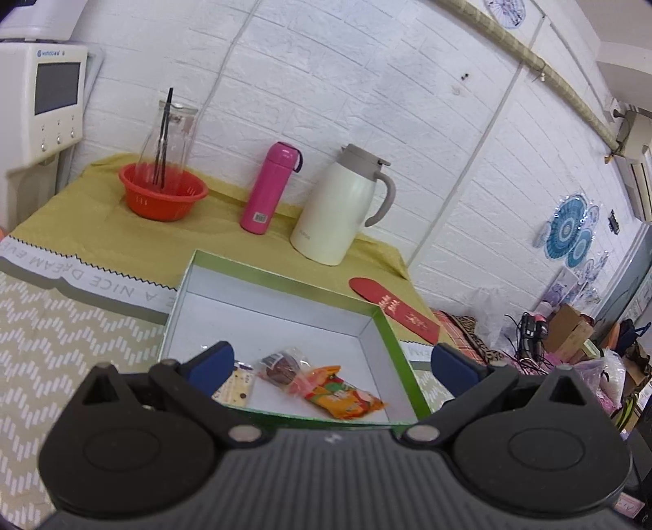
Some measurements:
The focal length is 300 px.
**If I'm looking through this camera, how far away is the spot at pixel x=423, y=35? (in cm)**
about 54.2 cm

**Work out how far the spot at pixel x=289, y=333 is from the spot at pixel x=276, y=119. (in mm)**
about 458 mm

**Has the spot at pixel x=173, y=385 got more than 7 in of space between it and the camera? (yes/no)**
no

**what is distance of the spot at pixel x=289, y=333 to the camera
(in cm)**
about 41.5 cm

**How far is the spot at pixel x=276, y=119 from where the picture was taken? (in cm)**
about 59.3 cm

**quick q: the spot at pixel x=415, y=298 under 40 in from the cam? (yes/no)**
yes

